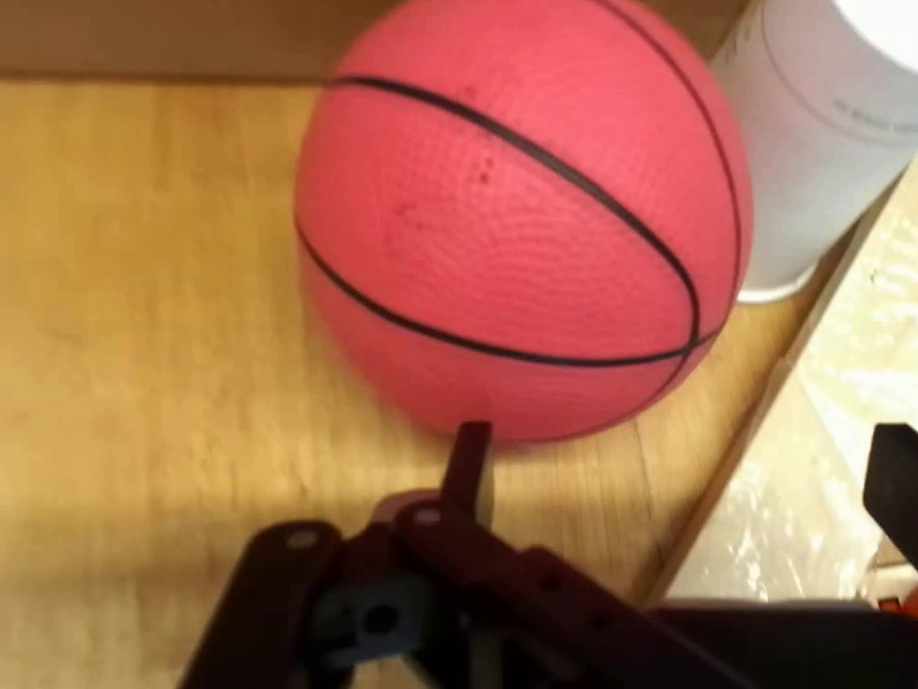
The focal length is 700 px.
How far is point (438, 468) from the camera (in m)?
0.224
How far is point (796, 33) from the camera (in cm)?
18.6
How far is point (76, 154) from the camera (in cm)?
22.6
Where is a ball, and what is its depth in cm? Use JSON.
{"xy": [519, 220], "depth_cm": 14.3}
